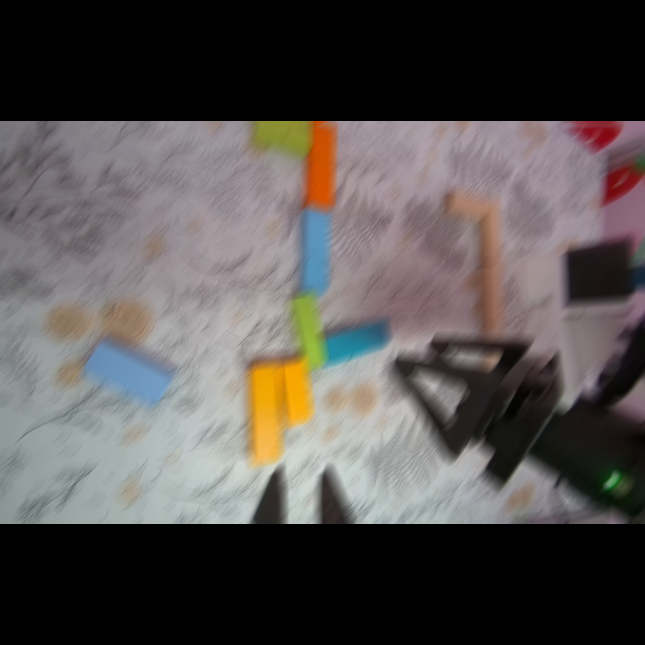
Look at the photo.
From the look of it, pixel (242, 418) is 10.1 inches from the camera.
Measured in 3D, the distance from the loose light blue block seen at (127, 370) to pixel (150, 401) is 1.2 inches.
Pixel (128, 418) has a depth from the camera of 8.3 inches.
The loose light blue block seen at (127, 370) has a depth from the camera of 8.0 inches.
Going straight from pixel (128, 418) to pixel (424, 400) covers 10.0 inches.
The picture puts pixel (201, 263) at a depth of 9.6 inches.
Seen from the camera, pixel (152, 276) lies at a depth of 8.9 inches.
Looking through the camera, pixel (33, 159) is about 7.5 inches away.
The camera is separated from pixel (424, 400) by 9.1 inches.
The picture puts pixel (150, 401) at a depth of 8.2 inches.
